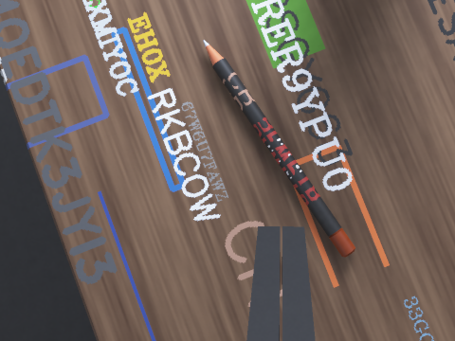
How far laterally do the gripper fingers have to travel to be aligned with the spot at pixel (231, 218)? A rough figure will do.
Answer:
Left by 3 cm
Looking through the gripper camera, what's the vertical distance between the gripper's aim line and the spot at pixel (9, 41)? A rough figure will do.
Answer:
Up by 5 cm
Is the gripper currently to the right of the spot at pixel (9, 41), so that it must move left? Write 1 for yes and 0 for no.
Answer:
1
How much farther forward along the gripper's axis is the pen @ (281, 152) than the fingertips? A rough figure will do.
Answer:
11 cm
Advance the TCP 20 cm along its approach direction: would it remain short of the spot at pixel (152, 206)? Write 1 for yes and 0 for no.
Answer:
0
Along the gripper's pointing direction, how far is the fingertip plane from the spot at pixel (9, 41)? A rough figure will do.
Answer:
14 cm
